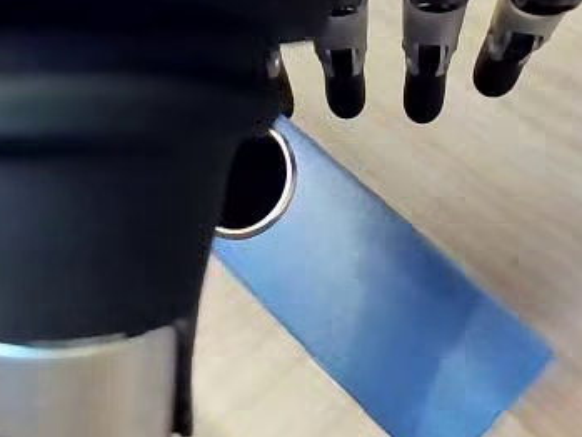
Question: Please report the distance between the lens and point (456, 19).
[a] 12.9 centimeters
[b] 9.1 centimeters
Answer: a

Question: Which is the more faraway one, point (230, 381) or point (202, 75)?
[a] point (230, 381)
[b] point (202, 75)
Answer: a

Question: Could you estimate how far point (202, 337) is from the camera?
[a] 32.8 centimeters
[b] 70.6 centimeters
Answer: a

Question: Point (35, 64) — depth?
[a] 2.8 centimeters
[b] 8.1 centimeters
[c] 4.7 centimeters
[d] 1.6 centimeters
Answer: c

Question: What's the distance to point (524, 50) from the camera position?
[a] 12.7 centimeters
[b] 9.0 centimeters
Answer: a

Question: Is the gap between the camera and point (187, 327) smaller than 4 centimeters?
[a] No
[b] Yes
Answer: a

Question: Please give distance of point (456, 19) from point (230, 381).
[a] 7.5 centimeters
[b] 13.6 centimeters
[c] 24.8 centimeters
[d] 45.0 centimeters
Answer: c

